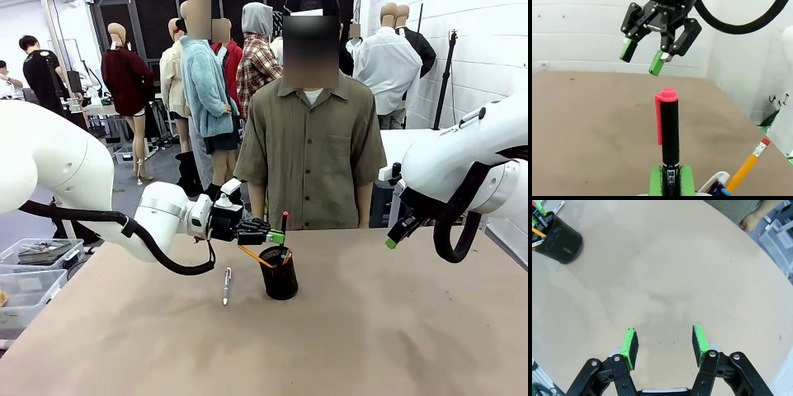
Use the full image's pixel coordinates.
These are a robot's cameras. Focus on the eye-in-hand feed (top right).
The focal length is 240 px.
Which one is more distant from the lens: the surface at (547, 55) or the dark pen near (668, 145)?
surface at (547, 55)
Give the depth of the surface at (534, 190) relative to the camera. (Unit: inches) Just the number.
10.6
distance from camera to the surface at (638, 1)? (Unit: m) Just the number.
1.420
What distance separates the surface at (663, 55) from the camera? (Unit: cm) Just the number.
35.5
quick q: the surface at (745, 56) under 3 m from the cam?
Yes.
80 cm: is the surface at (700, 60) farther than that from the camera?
Yes.
